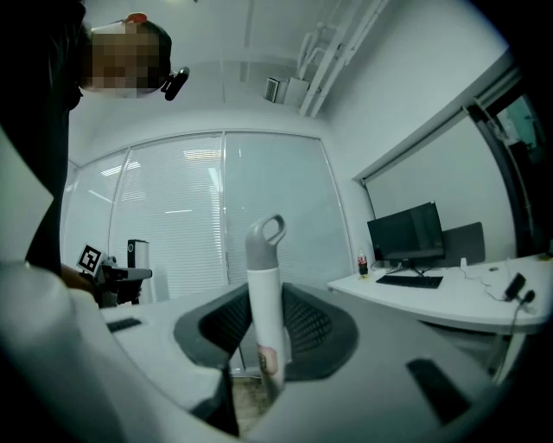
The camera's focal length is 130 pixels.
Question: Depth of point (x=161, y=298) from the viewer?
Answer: 76.4 cm

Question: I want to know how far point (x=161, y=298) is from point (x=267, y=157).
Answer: 158.4 cm

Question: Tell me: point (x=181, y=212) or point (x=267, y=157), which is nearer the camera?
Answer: Point (x=181, y=212)

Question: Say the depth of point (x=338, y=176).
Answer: 132.7 cm

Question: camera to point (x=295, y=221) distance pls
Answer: 112.9 cm

